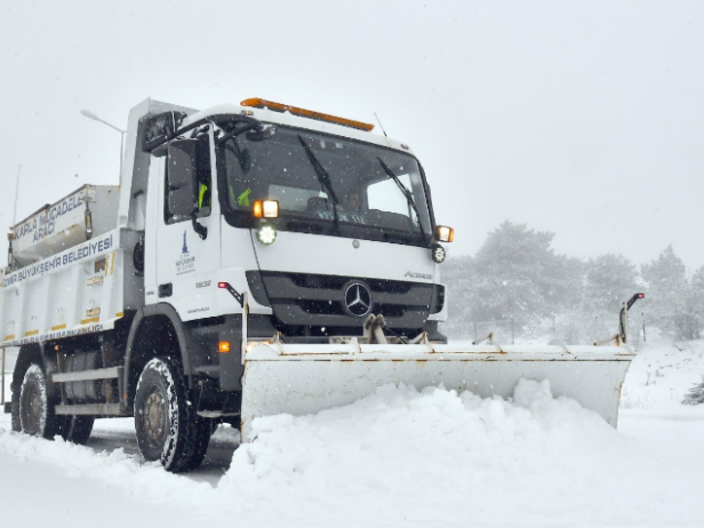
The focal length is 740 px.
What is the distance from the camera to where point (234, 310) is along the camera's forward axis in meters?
5.31

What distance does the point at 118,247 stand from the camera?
7107mm

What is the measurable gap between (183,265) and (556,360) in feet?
10.0

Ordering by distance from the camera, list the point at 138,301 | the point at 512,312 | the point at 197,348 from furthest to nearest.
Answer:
the point at 512,312
the point at 138,301
the point at 197,348

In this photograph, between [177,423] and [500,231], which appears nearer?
[177,423]

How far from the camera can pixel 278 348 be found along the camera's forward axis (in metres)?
4.85

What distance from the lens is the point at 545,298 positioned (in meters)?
41.5

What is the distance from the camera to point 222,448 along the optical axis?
27.5ft

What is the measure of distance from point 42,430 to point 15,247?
2.78 meters

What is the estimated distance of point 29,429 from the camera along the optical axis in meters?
9.39

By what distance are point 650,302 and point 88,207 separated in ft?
133

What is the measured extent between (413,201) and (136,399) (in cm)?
302

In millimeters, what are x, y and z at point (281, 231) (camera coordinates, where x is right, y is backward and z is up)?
(-531, -5583, 246)

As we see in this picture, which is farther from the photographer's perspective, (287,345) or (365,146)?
(365,146)

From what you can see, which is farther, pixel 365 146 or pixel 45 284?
pixel 45 284

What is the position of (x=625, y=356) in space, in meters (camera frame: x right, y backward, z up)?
(2.23, -5.93, -0.75)

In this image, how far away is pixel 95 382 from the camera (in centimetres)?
778

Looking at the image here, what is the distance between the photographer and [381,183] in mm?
6515

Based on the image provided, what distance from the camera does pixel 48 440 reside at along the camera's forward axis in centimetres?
869

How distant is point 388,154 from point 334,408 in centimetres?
257

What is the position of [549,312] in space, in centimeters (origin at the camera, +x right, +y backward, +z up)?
(1041, -3857, -256)

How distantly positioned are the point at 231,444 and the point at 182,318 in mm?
3325

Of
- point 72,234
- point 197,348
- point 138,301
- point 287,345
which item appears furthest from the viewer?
point 72,234
